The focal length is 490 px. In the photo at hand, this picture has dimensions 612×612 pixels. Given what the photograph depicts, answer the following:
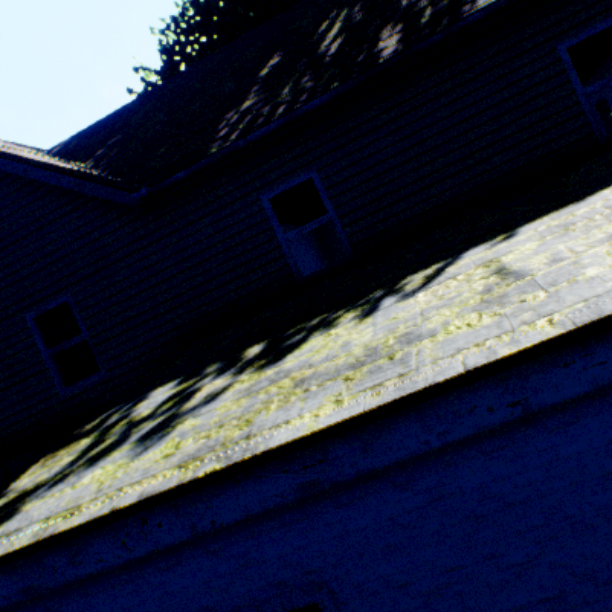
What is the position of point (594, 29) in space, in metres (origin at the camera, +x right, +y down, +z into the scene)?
(4.09, -3.93, 6.27)

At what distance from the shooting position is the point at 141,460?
378 cm

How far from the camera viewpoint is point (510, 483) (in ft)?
8.53

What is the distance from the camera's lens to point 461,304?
336cm

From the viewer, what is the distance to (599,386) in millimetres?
2347

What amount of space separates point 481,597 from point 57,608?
278cm

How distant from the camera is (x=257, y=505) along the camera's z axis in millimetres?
3000

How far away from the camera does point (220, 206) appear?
27.2 feet

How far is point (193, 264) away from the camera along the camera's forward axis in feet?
28.2

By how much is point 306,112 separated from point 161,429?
200 inches

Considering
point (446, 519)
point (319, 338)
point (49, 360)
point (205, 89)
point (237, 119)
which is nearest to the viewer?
point (446, 519)

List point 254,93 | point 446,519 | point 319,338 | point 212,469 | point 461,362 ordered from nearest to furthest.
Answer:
1. point 461,362
2. point 446,519
3. point 212,469
4. point 319,338
5. point 254,93

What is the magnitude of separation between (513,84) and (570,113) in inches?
36.3

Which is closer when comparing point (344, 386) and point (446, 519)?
point (446, 519)

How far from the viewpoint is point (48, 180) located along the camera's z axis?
870cm

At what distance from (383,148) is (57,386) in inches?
286

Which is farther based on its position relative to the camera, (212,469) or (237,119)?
(237,119)

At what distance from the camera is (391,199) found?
7447mm

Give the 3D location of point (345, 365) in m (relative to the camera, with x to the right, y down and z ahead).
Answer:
(0.30, 0.41, 3.42)

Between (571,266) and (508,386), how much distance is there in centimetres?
107

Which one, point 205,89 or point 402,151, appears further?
point 205,89

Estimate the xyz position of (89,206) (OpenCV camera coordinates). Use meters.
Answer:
(-3.71, -1.76, 9.02)

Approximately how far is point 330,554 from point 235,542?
1.95ft
